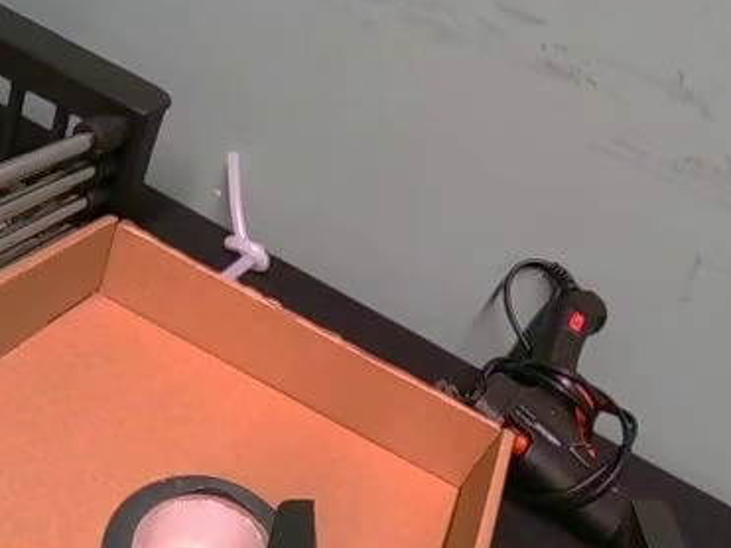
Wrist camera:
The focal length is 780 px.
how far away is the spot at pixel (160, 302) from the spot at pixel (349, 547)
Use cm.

13.8 centimeters.

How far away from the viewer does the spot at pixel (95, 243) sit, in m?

0.338 meters.

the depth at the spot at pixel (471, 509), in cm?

30.1 centimeters.

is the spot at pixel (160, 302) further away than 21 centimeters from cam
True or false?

True.

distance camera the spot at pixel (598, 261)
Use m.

0.395 meters.

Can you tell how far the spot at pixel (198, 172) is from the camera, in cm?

45.4 centimeters.

